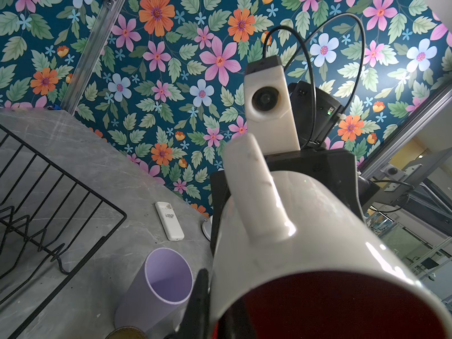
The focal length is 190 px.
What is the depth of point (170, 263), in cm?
33.7
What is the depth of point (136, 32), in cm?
63.3
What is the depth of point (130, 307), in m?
0.289
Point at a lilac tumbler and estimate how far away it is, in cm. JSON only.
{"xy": [161, 286], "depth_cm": 34.5}
